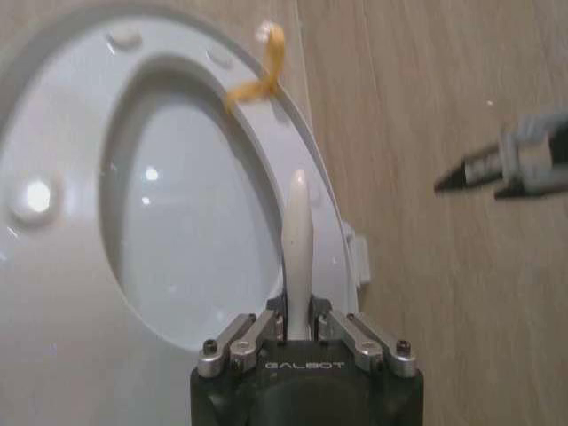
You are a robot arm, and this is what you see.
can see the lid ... Yes.
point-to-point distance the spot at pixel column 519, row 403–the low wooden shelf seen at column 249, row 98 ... Not in this picture.
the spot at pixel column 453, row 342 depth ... 0.557 meters.
